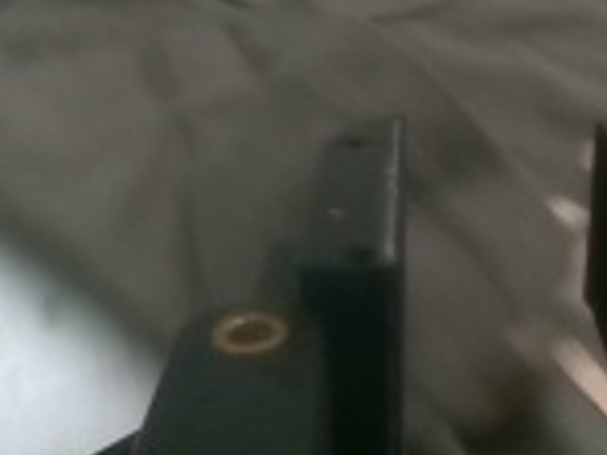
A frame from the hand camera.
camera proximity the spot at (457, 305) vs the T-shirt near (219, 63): The spot at (457, 305).
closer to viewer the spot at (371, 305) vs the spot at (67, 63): The spot at (371, 305).
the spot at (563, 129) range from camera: 22 centimetres.
